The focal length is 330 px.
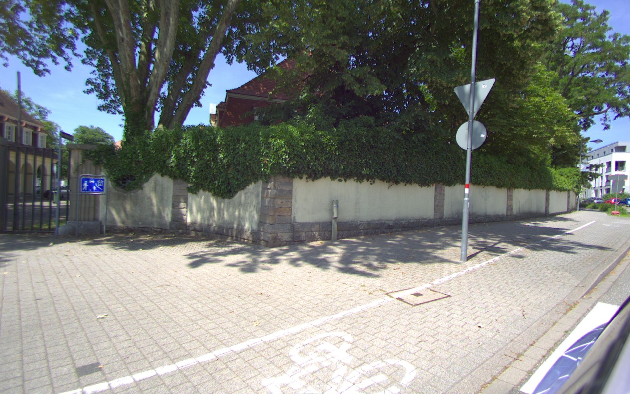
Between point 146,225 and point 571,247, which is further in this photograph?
point 146,225

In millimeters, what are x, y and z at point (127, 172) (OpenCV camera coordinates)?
(-6120, -662, 10881)

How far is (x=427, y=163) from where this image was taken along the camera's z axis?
10.8m

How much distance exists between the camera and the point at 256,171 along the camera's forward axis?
848cm

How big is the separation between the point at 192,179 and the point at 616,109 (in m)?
34.5

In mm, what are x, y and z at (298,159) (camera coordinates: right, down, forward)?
(-321, -828, 8178)

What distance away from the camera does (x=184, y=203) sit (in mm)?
10560

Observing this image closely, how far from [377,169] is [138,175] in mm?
7840

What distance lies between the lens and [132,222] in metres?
10.9

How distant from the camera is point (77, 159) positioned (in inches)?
420

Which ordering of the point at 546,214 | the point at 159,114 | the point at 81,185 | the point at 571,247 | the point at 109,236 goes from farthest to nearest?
the point at 546,214 → the point at 159,114 → the point at 109,236 → the point at 81,185 → the point at 571,247

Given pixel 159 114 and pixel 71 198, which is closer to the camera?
pixel 71 198

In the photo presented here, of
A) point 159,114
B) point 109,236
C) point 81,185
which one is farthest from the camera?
point 159,114

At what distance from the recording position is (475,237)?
9338 mm

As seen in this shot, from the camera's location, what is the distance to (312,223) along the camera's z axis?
8.79 m

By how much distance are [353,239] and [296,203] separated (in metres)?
1.89

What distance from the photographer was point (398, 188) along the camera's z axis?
10.6 meters

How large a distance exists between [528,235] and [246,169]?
8655 mm

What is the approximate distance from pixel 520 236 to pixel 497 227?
6.60 ft

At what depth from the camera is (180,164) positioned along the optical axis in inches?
405

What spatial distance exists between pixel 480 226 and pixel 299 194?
7.43 meters

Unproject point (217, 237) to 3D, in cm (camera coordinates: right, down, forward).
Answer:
(-280, 128, 981)

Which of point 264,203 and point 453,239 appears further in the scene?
point 453,239
